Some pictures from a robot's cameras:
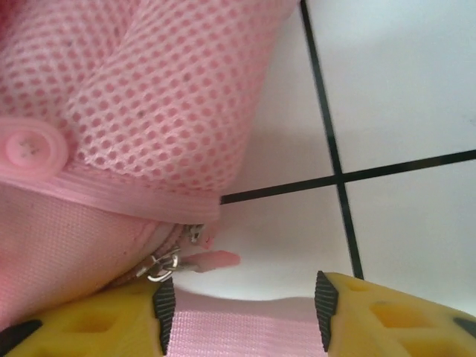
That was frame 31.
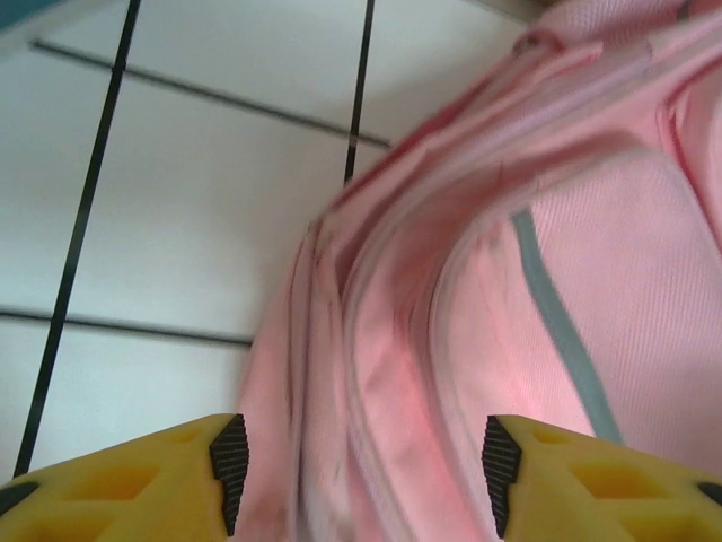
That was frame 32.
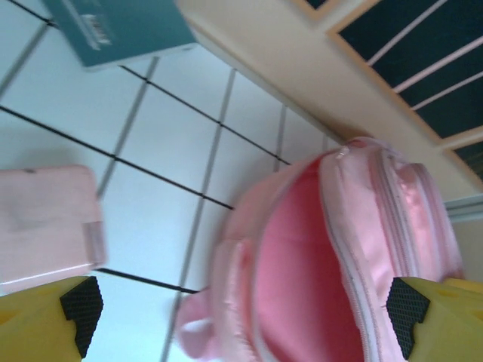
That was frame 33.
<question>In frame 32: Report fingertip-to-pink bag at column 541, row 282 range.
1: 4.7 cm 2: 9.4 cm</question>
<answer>2</answer>
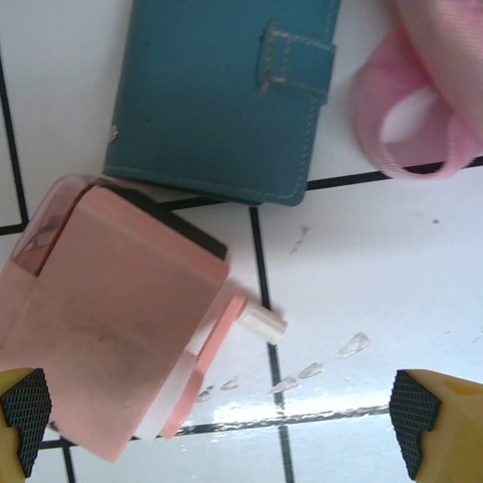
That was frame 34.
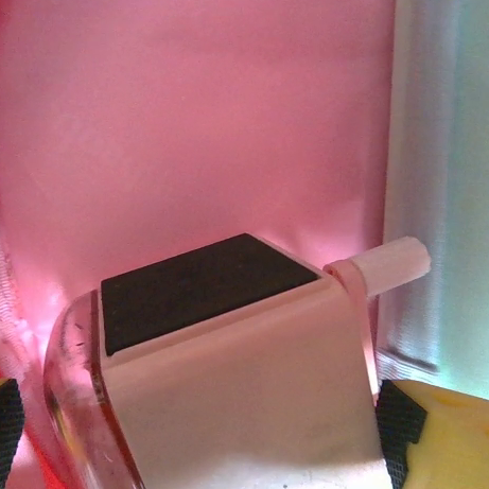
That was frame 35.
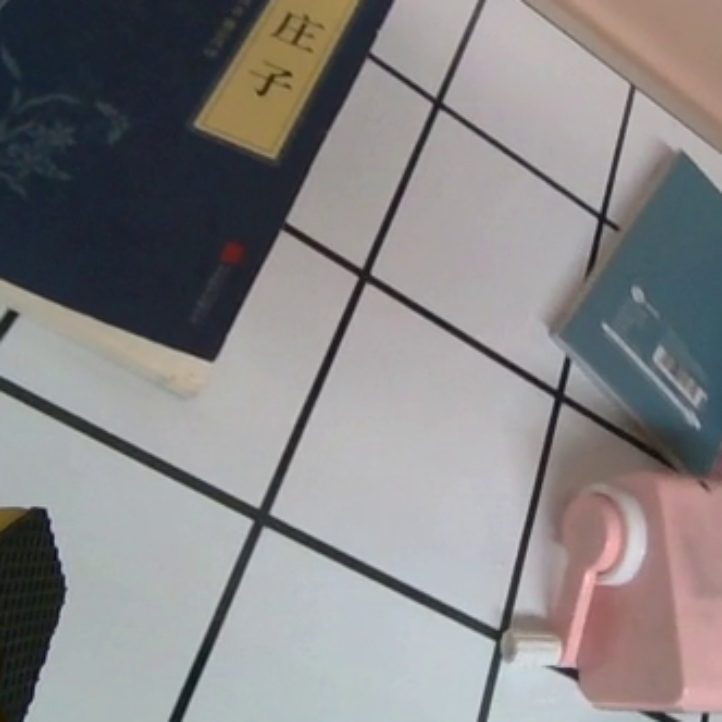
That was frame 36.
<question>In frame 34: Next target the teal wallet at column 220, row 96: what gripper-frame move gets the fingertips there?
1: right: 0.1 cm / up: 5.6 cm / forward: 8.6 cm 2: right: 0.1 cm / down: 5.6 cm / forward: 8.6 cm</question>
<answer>1</answer>
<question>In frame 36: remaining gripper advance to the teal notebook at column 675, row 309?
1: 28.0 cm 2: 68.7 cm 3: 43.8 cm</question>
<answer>1</answer>
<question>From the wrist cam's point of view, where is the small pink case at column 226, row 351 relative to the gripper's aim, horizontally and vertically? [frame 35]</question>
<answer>right: 0.5 cm / up: 1.7 cm</answer>
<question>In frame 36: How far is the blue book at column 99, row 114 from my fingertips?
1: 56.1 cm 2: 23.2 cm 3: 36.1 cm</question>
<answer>2</answer>
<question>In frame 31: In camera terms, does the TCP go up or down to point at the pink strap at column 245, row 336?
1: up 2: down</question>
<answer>2</answer>
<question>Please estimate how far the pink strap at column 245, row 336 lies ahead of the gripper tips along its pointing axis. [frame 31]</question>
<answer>1.8 cm</answer>
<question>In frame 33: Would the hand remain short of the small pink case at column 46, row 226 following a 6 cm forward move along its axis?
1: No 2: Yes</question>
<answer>2</answer>
